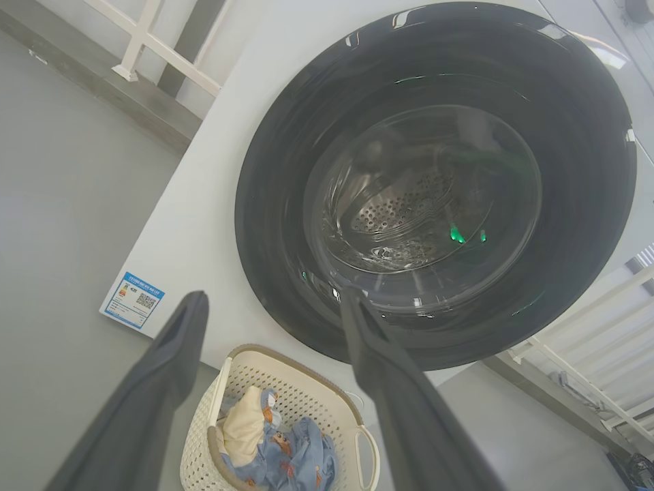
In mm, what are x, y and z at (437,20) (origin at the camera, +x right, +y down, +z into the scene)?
(102, -211, 331)

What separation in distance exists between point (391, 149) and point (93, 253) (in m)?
0.59

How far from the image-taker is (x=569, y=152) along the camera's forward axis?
1.339ft

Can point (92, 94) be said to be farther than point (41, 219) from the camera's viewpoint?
Yes

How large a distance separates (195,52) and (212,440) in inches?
49.24

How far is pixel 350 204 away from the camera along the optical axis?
19.54 inches

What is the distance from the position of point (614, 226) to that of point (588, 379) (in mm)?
2053

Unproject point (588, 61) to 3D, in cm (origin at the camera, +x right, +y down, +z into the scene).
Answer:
(25.3, -17.8, 35.2)

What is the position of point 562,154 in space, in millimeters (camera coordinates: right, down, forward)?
(266, -103, 411)

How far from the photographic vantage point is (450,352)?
53.3 cm

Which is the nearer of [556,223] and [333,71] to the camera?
[333,71]

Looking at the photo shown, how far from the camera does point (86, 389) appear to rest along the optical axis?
441 mm

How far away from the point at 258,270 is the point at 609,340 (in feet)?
7.10

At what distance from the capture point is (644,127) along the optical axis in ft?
1.42

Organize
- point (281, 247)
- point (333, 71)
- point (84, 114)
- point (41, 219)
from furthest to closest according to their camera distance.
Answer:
point (84, 114)
point (41, 219)
point (281, 247)
point (333, 71)

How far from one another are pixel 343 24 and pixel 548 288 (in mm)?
426

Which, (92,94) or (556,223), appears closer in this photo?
(556,223)

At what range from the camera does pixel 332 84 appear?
35.3 cm

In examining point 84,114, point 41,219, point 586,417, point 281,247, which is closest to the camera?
point 281,247

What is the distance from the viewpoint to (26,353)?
1.370 ft

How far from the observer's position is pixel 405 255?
21.73 inches

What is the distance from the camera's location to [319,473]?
0.52 m

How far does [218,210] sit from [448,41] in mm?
317
